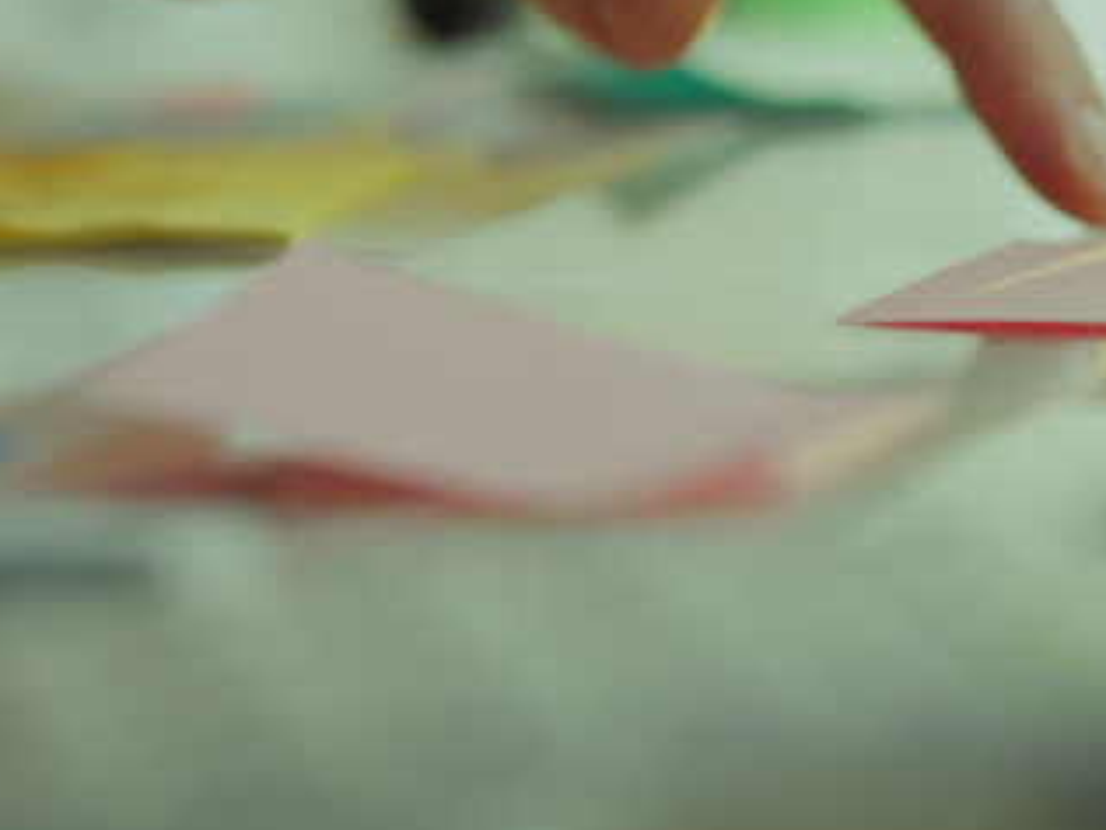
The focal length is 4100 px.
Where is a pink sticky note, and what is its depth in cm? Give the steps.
Pixel: (484, 404)
Edges: (85, 383), (911, 432)
Apparent size = √((911 - 85)² + (432 - 383)²) = 827 px
True size ≈ 8.3 cm
Distance = focal length × true size / apparent size = 4100 × 8.3 / 827 = 41.1 cm
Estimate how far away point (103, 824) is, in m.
0.33
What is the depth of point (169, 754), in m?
0.33
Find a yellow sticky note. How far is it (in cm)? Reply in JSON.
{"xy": [78, 194], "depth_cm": 53.5}
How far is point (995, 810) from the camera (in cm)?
32.8
